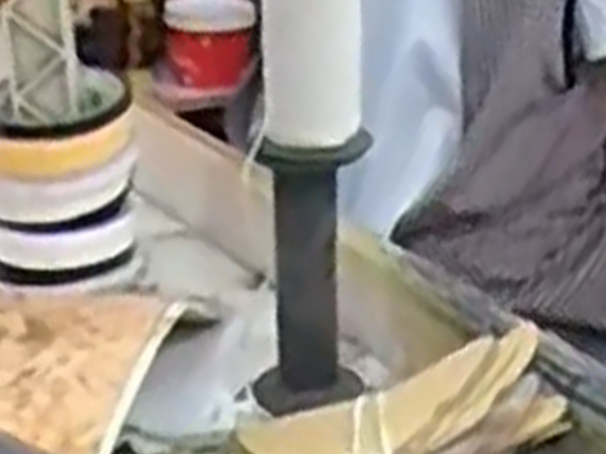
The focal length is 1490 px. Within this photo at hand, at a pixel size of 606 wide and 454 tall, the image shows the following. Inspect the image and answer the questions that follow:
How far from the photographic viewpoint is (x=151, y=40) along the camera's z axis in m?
2.06

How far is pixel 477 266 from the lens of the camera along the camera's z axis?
132.0 cm

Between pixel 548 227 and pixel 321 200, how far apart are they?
62.4cm

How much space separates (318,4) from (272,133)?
6.9cm

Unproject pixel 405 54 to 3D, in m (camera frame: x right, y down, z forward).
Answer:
(0.087, -0.146, 1.269)

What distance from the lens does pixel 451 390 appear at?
0.69m

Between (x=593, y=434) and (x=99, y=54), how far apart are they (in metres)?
1.43

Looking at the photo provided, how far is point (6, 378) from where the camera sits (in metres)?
0.71

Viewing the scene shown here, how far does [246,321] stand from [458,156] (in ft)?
1.48

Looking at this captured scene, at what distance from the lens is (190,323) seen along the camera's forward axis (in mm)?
851

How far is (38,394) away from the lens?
2.304ft

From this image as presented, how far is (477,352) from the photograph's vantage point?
703mm

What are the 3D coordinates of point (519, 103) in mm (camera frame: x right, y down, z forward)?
(185, -105, 1271)

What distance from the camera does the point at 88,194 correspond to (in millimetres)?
901

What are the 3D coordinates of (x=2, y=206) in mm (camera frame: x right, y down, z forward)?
(-178, -12, 894)

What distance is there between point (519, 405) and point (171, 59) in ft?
4.60

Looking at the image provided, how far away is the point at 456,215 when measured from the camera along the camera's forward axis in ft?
4.28

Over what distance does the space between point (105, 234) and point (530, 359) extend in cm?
31.7
